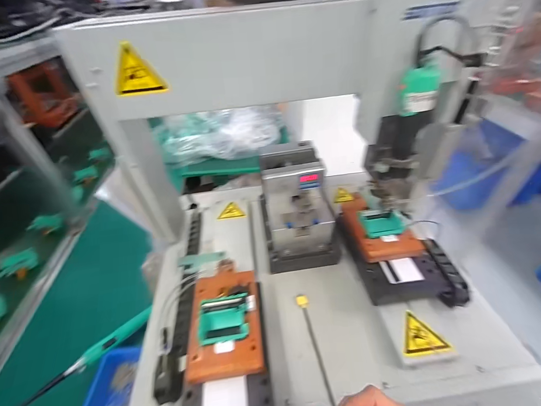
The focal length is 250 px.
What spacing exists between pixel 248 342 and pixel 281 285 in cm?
17.7

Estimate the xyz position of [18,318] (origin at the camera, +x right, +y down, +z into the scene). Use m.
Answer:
(-0.629, 0.288, 0.619)

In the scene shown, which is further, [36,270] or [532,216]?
[532,216]

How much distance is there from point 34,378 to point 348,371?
0.736 meters

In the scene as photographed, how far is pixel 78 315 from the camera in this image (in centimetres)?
72.9

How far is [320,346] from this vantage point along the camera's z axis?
0.417 meters

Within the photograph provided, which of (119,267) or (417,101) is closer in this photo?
(417,101)

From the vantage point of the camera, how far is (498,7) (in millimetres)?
360

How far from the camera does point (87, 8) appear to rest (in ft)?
4.541

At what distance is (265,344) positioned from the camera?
39.9cm

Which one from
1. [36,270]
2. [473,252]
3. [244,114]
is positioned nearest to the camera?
[36,270]

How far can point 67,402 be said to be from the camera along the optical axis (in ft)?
1.412

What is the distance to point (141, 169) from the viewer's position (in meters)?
0.481

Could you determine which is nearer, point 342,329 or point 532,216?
point 342,329

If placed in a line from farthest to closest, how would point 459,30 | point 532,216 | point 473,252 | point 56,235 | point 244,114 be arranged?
point 473,252
point 532,216
point 244,114
point 56,235
point 459,30

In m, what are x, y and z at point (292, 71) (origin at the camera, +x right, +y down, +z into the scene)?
(0.049, -0.295, 0.558)

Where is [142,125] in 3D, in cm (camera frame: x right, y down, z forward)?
(-25.1, -15.1, 48.5)

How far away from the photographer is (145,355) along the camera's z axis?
412mm

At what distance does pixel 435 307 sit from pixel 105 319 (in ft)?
3.060

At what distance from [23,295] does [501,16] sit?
119.0 cm

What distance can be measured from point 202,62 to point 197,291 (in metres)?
0.446

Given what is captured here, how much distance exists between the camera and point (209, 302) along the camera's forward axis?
378 millimetres

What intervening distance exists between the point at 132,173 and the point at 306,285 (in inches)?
16.03
